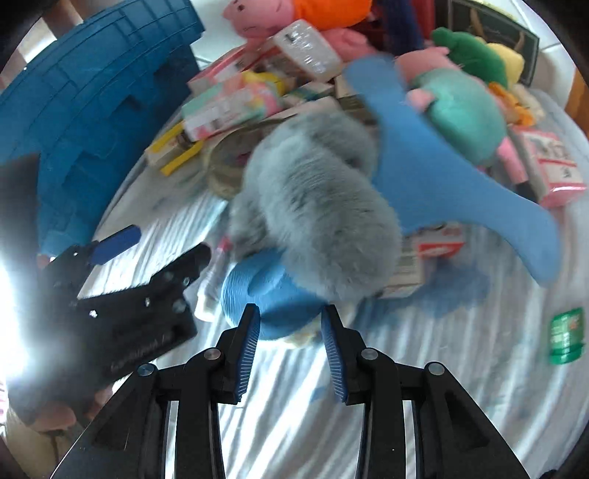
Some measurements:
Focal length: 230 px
- By what amount is the spot at (205, 206) deeper than the spot at (363, 399), in centimeters?
- 16.4 cm
- Which one is farther, camera-wise: the spot at (466, 328) or the spot at (168, 84)?
- the spot at (168, 84)
- What is the depth value of the spot at (325, 159), in centimeters?
- 10.6 cm
- What's the spatial distance between the spot at (168, 84) and the spot at (205, 206), in centimeters?
- 32.2 cm
